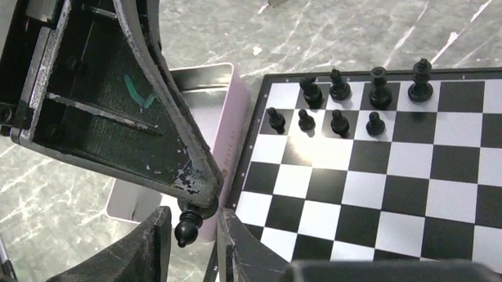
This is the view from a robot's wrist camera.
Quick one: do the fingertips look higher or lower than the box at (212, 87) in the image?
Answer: The fingertips are lower in the image.
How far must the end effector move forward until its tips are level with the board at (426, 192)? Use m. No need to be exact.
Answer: 0.09 m along the approach axis.
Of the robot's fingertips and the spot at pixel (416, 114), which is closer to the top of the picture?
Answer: The spot at pixel (416, 114) is nearer the top of the picture than the robot's fingertips.
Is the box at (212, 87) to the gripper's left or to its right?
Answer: From what I can see, right.
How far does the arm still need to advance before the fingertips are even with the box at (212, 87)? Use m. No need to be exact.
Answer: Estimated 0.29 m.
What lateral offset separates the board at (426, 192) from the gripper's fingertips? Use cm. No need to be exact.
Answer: About 18 cm to the right, I think.
